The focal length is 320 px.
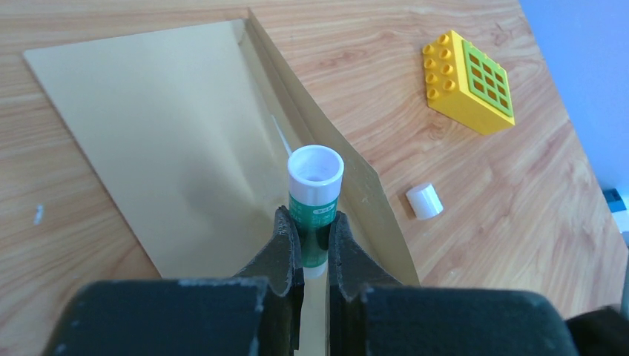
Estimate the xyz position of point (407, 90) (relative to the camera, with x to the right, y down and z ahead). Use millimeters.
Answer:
(75, -77, 274)

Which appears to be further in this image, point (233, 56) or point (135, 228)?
point (233, 56)

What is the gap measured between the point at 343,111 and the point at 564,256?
0.361 m

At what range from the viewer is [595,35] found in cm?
54.1

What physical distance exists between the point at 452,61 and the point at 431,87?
27mm

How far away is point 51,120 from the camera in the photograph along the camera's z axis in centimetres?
12.5

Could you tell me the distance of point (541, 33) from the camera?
58.7 cm

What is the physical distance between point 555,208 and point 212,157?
0.440 meters

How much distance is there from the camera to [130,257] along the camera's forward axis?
0.423 ft

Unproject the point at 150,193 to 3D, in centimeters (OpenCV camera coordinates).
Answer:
(-7.4, 0.6, 13.9)

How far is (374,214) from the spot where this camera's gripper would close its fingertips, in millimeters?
65

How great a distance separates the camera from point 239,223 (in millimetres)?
159

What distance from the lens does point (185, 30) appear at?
0.548 feet

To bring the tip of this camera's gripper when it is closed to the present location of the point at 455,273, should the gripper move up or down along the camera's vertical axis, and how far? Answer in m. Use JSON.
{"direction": "down", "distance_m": 0.056}

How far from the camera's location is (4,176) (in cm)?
11.3

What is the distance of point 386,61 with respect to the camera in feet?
0.874

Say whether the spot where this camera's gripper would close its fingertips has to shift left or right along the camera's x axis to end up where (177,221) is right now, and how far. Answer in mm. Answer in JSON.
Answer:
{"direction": "left", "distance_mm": 62}

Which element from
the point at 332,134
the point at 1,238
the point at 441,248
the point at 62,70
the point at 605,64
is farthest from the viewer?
the point at 605,64

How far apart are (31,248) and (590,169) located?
0.717 metres

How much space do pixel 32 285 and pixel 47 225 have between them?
0.021 m

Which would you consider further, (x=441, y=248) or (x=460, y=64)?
(x=460, y=64)

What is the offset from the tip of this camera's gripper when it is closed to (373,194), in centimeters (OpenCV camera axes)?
(3.6, -0.9, 5.8)

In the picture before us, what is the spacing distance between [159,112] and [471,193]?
26.4cm

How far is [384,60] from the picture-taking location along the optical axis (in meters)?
0.265

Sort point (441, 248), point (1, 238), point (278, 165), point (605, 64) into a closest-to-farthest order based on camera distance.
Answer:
point (1, 238), point (278, 165), point (441, 248), point (605, 64)

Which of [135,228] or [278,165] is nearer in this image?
[135,228]

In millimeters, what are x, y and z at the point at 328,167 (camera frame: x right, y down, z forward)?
(3, -5, 113)
